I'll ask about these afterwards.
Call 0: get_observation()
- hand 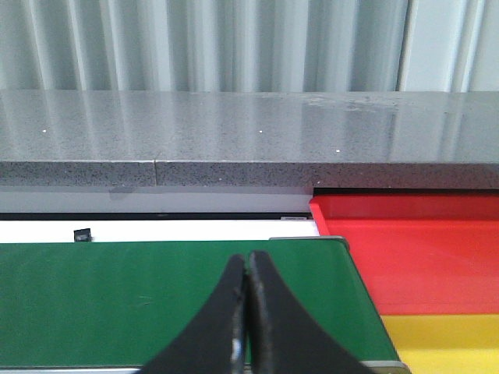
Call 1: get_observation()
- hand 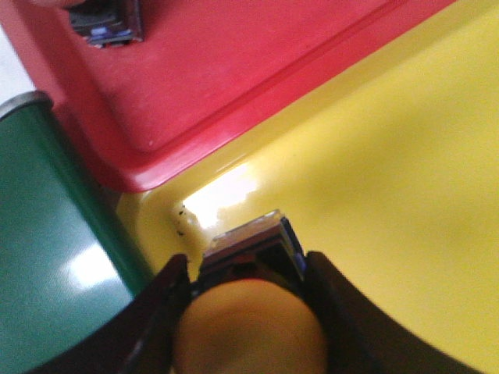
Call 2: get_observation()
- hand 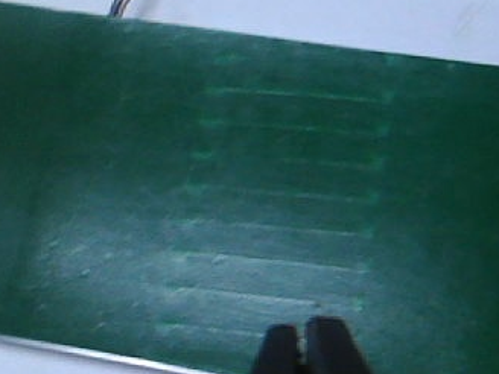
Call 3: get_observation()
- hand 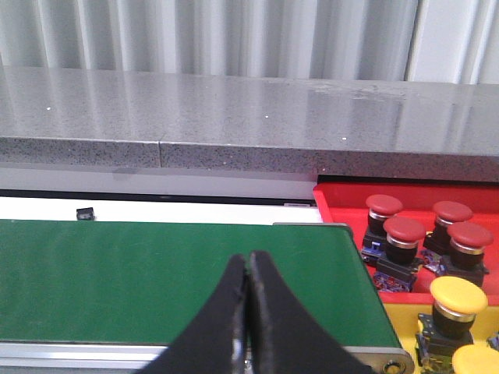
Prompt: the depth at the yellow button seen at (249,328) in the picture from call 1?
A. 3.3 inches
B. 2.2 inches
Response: A. 3.3 inches

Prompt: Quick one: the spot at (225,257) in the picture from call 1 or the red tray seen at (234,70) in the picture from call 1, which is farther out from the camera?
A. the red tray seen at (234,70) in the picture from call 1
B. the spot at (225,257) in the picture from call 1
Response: A. the red tray seen at (234,70) in the picture from call 1

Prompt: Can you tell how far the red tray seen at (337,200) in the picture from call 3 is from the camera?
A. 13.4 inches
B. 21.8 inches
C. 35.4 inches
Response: B. 21.8 inches

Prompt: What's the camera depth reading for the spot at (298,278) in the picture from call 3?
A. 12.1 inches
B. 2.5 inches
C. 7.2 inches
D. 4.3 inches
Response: A. 12.1 inches

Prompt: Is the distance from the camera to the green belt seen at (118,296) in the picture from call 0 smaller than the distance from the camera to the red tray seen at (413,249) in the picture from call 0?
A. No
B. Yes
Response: B. Yes

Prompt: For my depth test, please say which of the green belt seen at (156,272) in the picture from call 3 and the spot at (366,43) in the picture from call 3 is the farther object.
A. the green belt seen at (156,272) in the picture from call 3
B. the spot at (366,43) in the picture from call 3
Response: B. the spot at (366,43) in the picture from call 3

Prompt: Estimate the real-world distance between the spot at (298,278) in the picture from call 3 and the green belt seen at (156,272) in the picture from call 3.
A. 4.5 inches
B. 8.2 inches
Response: A. 4.5 inches

